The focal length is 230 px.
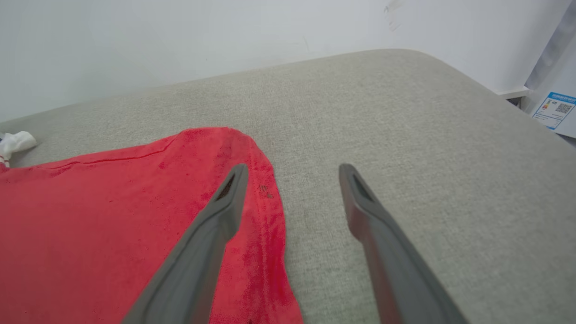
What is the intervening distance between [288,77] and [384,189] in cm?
21.9

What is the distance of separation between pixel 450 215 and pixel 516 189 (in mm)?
60

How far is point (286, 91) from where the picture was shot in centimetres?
28.6

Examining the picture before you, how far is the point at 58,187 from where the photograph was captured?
20.3 centimetres

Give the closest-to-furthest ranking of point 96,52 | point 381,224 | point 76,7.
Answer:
point 381,224, point 76,7, point 96,52

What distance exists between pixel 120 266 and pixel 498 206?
0.256 m

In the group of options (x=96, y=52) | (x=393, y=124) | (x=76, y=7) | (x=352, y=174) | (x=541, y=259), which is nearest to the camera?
(x=352, y=174)

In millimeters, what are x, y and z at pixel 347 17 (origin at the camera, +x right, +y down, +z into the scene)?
(134, -327, 508)

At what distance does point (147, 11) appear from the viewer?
445mm

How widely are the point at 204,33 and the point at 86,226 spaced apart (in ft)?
1.491

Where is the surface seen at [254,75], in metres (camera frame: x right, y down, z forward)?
(-0.050, -0.130, 0.343)

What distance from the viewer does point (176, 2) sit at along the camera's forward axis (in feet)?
1.454

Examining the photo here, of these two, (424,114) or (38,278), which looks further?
(424,114)

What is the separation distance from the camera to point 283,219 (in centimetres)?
15.8

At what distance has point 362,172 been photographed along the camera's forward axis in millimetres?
182

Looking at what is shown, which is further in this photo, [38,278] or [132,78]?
[132,78]

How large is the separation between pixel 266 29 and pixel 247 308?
0.529 m

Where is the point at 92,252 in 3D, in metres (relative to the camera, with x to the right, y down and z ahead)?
(-0.134, 0.062, 0.154)

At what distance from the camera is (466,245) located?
139 millimetres

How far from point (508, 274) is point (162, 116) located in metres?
0.339

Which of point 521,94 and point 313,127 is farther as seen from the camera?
point 521,94

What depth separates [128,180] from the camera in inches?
7.75

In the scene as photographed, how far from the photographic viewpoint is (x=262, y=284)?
0.424ft
